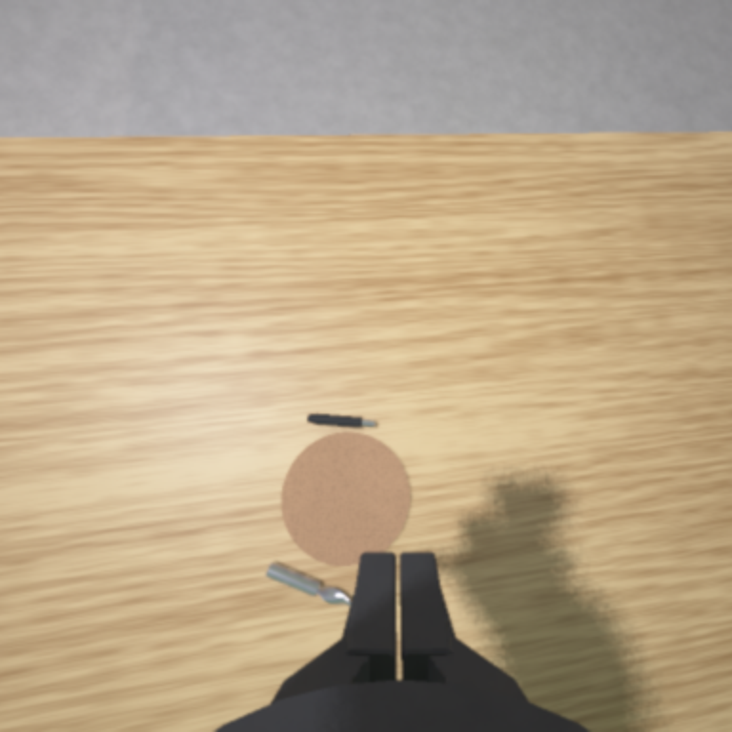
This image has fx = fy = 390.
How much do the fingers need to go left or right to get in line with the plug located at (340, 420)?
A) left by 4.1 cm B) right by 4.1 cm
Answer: A
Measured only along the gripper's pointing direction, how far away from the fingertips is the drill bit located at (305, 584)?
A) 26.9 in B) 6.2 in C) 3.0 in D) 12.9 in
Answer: B
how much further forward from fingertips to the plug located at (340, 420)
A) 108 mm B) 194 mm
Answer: B
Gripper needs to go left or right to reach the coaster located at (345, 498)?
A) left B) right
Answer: A
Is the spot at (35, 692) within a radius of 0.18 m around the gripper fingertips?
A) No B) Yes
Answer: A
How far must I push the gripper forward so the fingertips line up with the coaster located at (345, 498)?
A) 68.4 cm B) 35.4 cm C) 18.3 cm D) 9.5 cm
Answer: C
